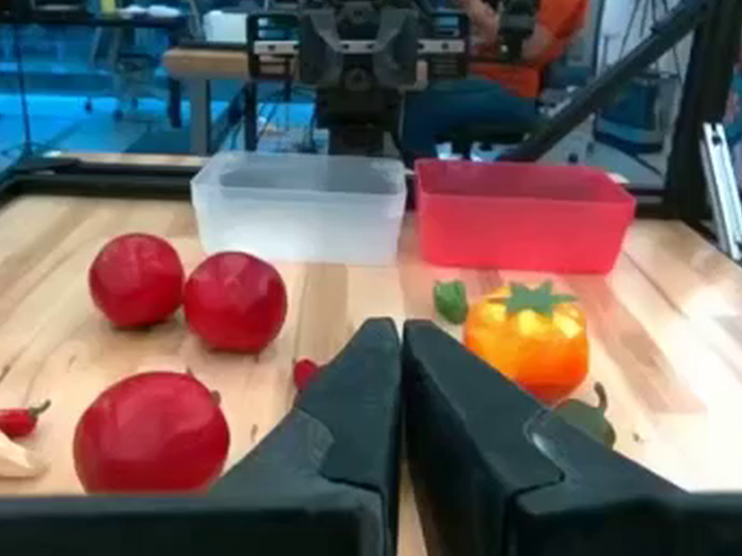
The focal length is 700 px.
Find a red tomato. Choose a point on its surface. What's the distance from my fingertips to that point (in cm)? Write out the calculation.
Where the fingertips would meet: at (399, 355), depth ~ 11.0 cm
Red tomato: at (152, 438), depth ~ 29.1 cm
Ahead = object depth - fingertip depth = 29.1 - 11.0 = 18.1 cm
Right of the fingertips ~ -8.6 cm
Down from the fingertips ~ 6.7 cm
Total distance = sqrt(ahead**2 + right**2 + down**2) = sqrt(18.1**2 + (-8.6)**2 + 6.7**2) = 21.1 cm
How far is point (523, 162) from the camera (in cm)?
74.6
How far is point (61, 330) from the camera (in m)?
0.482
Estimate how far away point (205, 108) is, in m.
1.929
